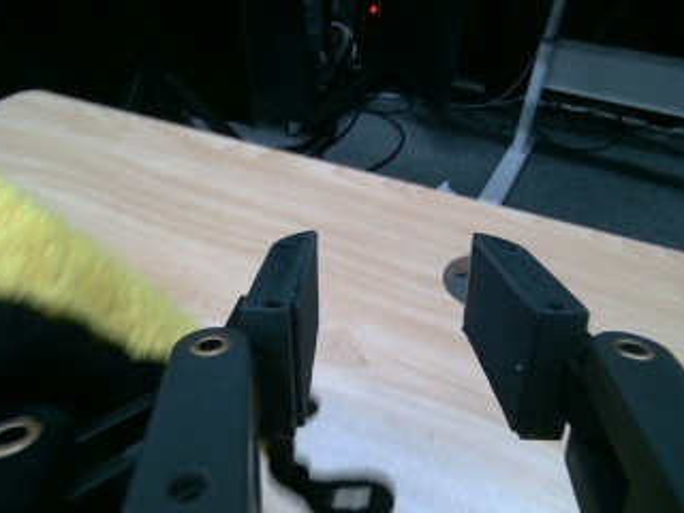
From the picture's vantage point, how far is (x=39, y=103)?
513 millimetres

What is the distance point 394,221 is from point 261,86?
1257mm

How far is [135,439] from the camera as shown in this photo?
6.7 centimetres

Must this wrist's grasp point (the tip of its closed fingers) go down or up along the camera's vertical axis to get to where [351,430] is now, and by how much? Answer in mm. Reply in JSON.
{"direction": "down", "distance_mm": 81}

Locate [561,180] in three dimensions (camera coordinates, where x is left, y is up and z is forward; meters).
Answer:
(-0.690, 0.239, 1.438)

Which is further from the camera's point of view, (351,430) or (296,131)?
(296,131)

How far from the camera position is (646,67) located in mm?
1218

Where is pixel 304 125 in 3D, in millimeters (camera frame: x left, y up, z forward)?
(126, 446, 1581)

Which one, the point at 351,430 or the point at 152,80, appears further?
the point at 152,80

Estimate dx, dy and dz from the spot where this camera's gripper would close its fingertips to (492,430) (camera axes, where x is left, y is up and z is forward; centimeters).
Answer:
(-6.3, -8.1, 11.9)

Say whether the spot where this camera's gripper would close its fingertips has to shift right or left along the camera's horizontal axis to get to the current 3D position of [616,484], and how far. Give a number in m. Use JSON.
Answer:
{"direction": "right", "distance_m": 0.025}

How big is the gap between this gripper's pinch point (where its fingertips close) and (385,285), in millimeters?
194

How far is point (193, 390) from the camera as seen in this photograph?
0.200 ft

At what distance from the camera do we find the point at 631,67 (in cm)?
123.6

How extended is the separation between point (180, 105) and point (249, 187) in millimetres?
1220

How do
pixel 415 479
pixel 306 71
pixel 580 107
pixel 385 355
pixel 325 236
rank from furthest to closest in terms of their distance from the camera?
pixel 580 107
pixel 306 71
pixel 325 236
pixel 385 355
pixel 415 479

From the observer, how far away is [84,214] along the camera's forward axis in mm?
369

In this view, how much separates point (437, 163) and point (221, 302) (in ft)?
4.378

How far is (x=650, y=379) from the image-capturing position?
60 millimetres

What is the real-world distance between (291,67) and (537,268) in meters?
1.454

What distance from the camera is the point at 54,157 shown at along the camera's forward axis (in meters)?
0.433

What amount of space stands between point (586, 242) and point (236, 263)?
9.81 inches

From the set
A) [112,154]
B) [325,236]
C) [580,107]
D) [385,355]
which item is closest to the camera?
[385,355]

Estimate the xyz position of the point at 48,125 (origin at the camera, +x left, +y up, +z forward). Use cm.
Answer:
(29.8, 13.4, 47.8)

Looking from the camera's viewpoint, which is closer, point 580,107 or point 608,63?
point 608,63

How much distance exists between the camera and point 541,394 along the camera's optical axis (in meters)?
0.078

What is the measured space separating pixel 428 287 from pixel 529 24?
63.69 inches
